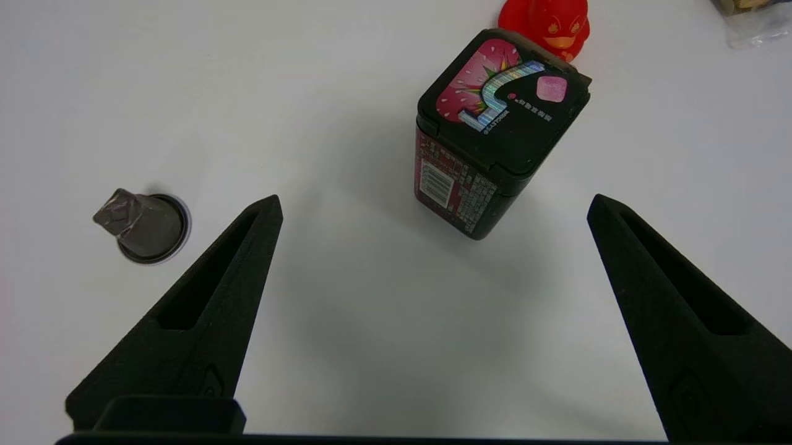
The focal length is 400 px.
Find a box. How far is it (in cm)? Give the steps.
Pixel: (495, 133)
Edges: (430, 85), (540, 166)
Size in the image = sqrt((540 - 430)^2 + (166 - 85)^2) = 137 px
Real size ≈ 4.2 cm
Distance = focal length * real size / size in the image = 400 * 4.2 / 137 = 12.3 cm
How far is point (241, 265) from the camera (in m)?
0.089
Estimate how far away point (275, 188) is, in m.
0.203
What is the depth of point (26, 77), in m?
0.225
